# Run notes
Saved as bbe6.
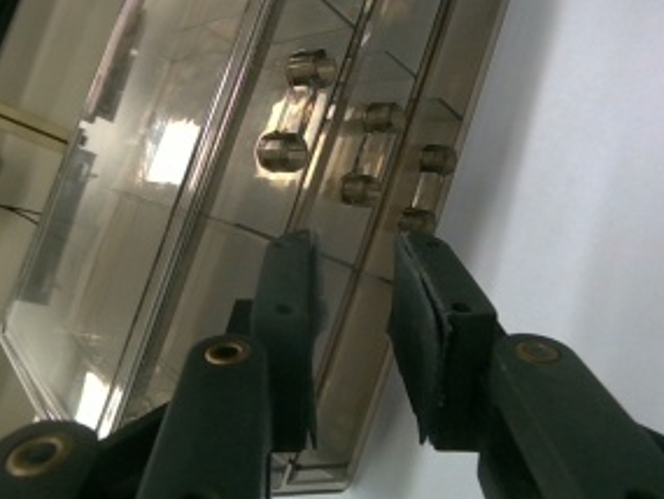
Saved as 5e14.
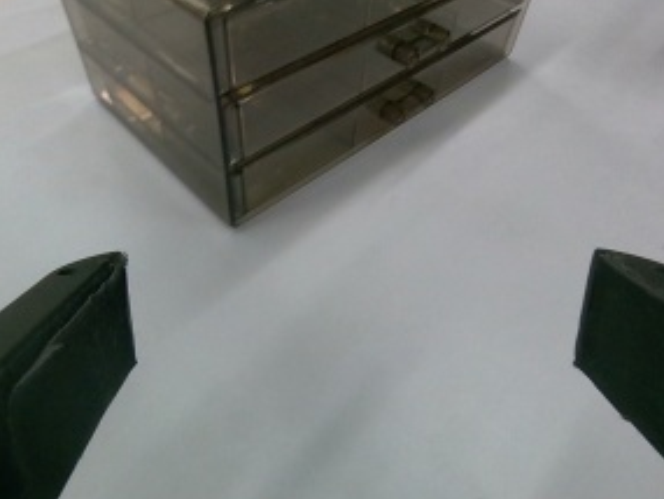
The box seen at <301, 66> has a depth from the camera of 20.2 cm.
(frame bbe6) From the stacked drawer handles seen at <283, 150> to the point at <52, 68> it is 125.2 cm.
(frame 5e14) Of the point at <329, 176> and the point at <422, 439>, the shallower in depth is the point at <422, 439>.
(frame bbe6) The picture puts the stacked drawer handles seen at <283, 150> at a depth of 14.3 cm.
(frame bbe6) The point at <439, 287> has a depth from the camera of 8.2 cm.
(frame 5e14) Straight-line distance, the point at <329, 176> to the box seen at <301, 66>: 7.2 cm.
